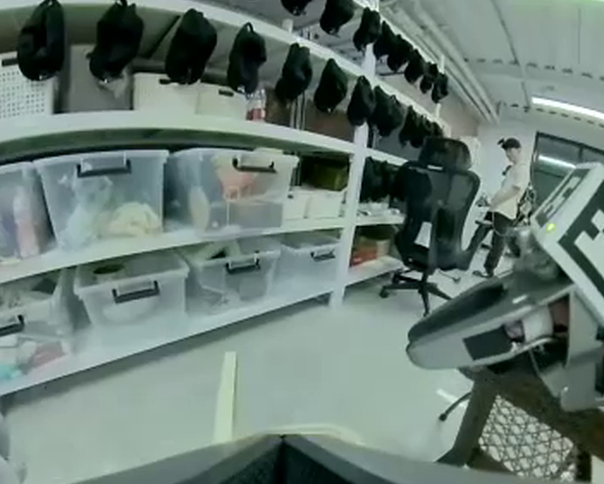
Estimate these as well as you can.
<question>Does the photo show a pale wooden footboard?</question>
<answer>Nope</answer>
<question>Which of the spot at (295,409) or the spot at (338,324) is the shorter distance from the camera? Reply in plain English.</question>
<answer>The spot at (295,409) is closest.</answer>
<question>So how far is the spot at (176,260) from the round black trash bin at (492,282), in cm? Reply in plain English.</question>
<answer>I don't see a round black trash bin.</answer>
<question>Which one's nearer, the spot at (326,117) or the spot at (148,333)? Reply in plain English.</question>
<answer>The spot at (148,333) is the nearer one.</answer>
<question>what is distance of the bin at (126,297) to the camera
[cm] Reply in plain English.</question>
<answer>Its depth is about 78.3 cm.</answer>
